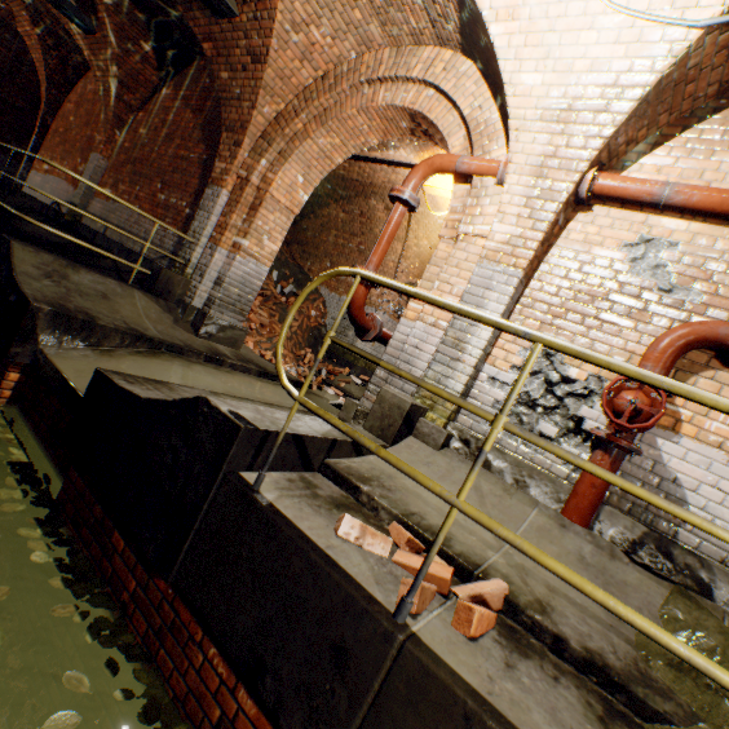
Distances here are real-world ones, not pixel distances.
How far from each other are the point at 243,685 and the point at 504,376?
10.1 ft

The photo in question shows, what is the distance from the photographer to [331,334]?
7.28 feet

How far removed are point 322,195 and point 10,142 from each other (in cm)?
885

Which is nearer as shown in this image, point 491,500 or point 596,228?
point 491,500

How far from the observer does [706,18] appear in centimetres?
293

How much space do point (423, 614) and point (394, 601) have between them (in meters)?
0.14

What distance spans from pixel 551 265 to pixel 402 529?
9.45 ft

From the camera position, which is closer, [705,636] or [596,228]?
[705,636]

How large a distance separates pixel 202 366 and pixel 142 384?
2334mm

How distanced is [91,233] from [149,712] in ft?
31.4

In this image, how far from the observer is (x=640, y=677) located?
1.96 metres

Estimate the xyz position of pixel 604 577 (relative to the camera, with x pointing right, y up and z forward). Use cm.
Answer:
(163, -145, 277)

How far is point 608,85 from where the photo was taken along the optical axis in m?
3.43

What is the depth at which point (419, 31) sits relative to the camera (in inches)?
204

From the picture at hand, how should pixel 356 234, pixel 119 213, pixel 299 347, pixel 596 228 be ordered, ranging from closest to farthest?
pixel 596 228
pixel 119 213
pixel 299 347
pixel 356 234

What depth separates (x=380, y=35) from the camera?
5514mm

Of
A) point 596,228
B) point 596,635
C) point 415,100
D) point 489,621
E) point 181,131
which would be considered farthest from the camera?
point 181,131

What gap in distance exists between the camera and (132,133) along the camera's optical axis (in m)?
9.29

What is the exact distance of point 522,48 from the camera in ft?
12.3

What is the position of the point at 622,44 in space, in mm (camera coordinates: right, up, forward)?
(2030, 2514, 3284)

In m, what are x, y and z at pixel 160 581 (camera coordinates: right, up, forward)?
(-1.21, -1.29, 2.46)

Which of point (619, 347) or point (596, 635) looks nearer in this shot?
point (596, 635)

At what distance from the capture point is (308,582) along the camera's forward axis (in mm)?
1869
